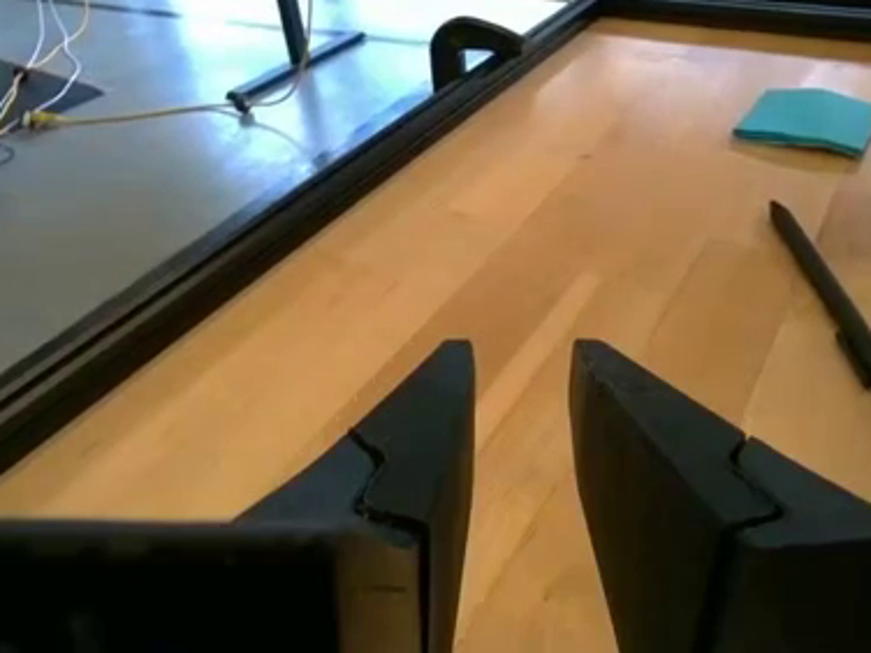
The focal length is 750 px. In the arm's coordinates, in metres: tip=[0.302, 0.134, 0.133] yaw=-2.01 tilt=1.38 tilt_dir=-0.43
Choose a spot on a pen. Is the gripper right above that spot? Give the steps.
Pen: at (837, 302)
Where the gripper would land: below the picture
Error right in the picture ≈ 0.148 m
Error up in the picture ≈ 0.184 m
Picture right, in the arm's axes = (cos(yaw), sin(yaw)) = (cos(-2.01), sin(-2.01)) = (-0.425, -0.905)
Picture up, in the arm's axes = (-sin(yaw), cos(yaw)) = (0.905, -0.425)
Move = error right × picture right + error up × picture up = 0.148 × (-0.425, -0.905) + 0.184 × (0.905, -0.425) = (0.104, -0.212) m
New position = tip + move = (0.302, 0.134) + (0.104, -0.212) = (0.406, -0.078) m
Distance to move = √(0.104² + (-0.212)²) = 0.236 m
Lined up (within 0.02 m)? 0.236 ≥ 0.02, so no
